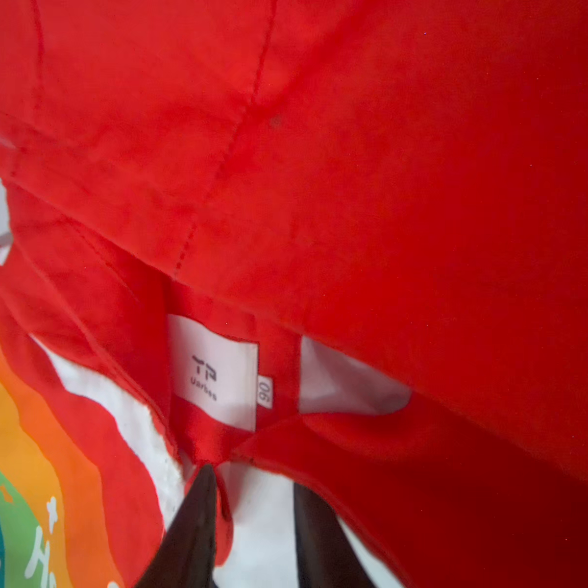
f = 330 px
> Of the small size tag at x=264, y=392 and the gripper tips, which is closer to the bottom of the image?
The gripper tips.
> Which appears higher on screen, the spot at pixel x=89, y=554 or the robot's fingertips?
The robot's fingertips.
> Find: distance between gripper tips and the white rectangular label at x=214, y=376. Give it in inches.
1.4 in.
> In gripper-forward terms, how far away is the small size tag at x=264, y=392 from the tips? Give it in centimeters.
2.0 cm.
